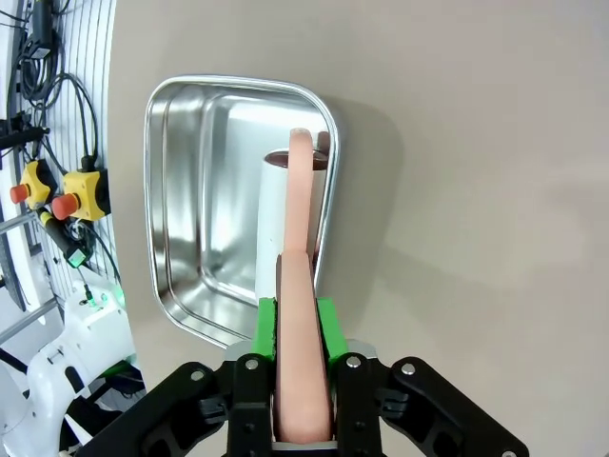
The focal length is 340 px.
From the lens, the pan at (204, 190) is about 26.2cm away.
From the lens, the point at (125, 318) is about 62.2cm away.
From the lens, the point at (324, 410) is about 10.0cm away.
From the lens, the point at (507, 255) is about 19.7cm away.
